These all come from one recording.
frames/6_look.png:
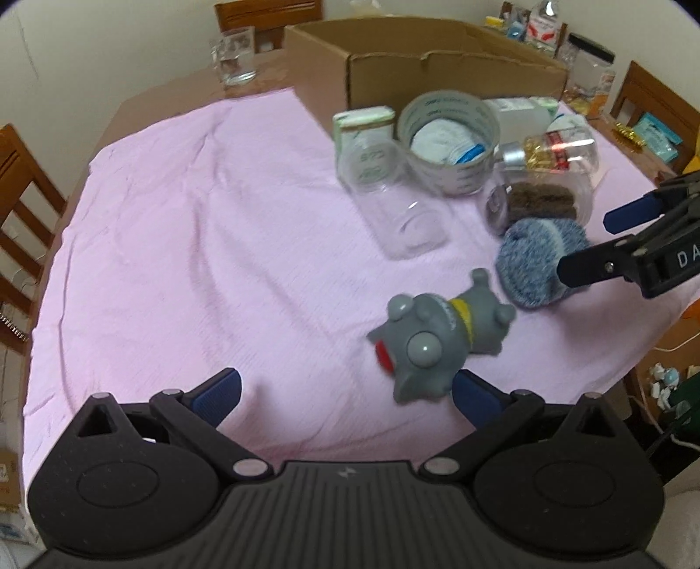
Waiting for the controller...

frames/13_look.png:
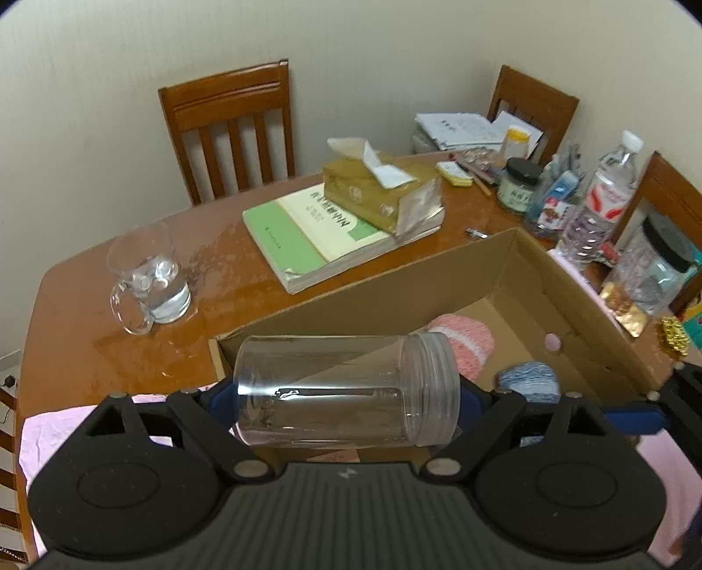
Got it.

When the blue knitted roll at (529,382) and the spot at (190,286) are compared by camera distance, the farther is the spot at (190,286).
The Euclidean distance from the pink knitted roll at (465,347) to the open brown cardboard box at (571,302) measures 0.109 m.
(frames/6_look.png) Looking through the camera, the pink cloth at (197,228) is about 0.242 m away.
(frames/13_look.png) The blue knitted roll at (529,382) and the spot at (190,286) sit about 0.385 m from each other.
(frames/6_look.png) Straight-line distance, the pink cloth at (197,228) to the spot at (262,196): 0.061 m.
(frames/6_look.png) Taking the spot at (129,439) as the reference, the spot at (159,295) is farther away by 0.149 m.
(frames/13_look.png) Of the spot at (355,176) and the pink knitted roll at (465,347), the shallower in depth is the pink knitted roll at (465,347).
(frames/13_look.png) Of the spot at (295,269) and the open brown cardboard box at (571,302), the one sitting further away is the spot at (295,269).
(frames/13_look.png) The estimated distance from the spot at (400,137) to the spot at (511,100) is 0.494 m.
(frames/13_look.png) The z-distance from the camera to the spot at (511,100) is 1.007 m.
